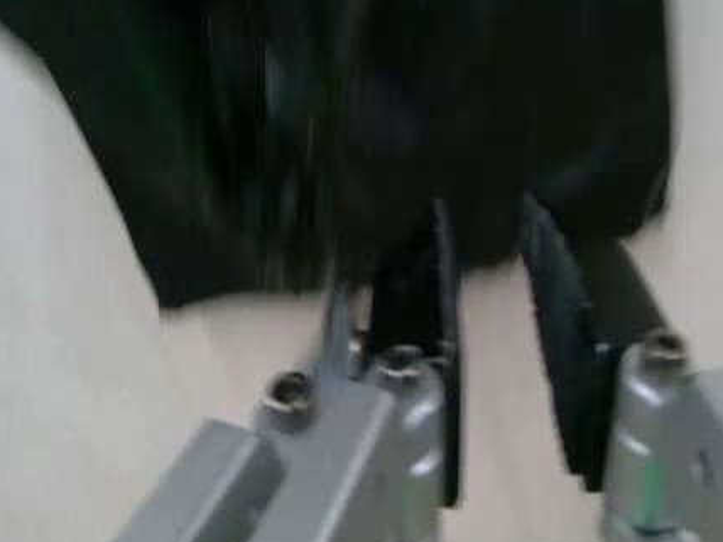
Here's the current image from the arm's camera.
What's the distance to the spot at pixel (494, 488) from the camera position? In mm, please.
approximately 423 millimetres
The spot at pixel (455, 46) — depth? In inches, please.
approximately 9.2 inches
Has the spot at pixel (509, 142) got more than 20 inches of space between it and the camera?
nope
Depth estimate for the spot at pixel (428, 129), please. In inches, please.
approximately 9.8 inches
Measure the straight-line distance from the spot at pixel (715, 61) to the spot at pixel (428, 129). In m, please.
approximately 0.148 metres
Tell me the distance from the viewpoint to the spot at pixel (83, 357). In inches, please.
approximately 18.0 inches
